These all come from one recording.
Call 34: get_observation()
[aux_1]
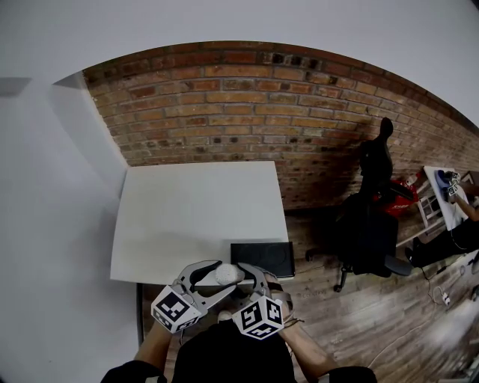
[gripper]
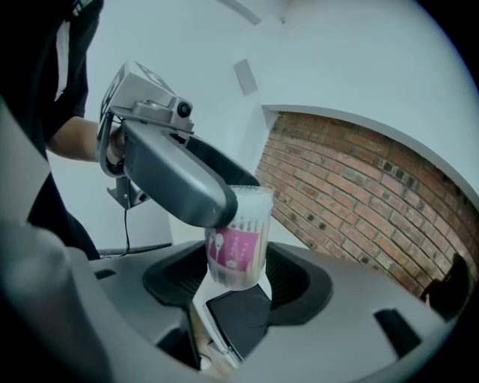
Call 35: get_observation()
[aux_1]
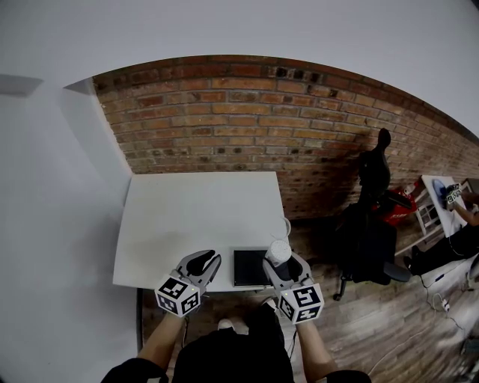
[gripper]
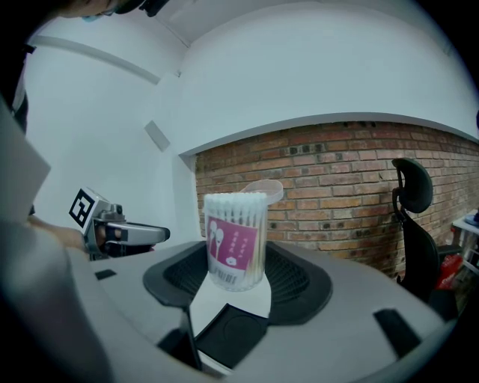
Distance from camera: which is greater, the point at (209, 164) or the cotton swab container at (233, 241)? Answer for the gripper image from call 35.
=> point at (209, 164)
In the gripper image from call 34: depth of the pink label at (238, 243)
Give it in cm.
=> 6.5
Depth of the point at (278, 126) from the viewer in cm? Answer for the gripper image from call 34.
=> 71.8
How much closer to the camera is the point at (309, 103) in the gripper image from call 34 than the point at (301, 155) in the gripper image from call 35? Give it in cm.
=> 13.6
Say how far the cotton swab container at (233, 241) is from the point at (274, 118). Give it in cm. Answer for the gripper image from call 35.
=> 55.3
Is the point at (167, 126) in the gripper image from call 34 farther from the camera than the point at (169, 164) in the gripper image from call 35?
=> no
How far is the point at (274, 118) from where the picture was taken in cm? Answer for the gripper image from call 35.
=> 46.5
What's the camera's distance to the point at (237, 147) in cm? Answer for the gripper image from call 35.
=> 71.9
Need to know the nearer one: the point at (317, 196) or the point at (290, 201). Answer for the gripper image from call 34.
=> point at (317, 196)
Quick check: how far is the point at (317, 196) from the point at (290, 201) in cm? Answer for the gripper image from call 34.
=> 16.3
